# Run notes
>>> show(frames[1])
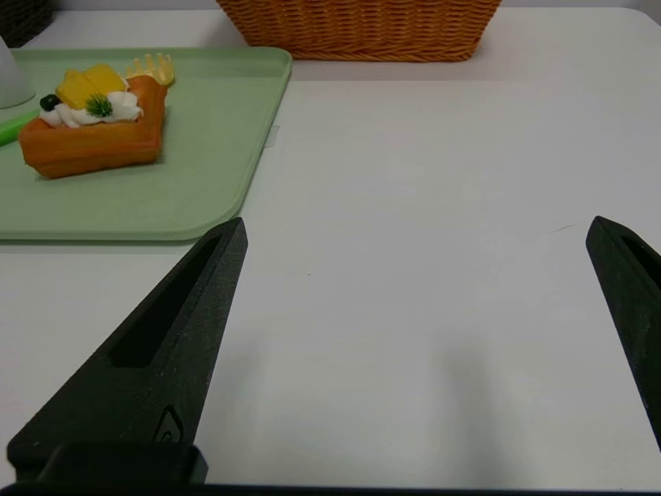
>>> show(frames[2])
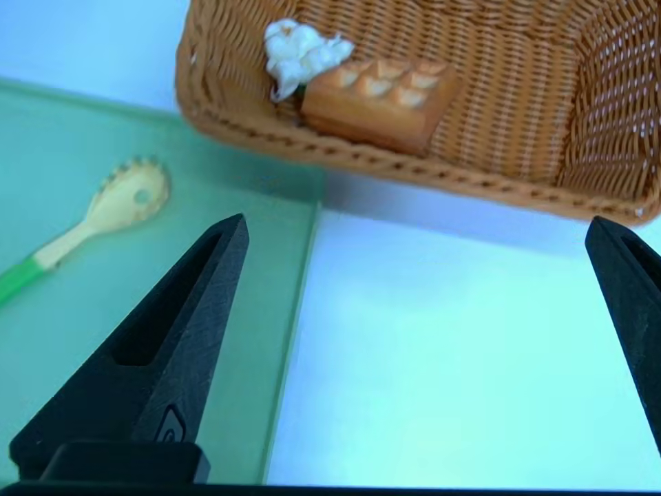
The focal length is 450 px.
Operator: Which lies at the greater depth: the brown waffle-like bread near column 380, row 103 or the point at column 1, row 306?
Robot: I'd go with the point at column 1, row 306.
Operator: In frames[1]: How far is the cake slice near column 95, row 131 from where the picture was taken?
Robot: Roughly 30.4 cm.
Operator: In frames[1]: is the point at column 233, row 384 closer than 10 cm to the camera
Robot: no
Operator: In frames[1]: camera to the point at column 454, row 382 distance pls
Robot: Close to 19.0 cm.
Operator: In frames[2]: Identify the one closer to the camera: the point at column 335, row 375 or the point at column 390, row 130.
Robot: The point at column 390, row 130, I think.
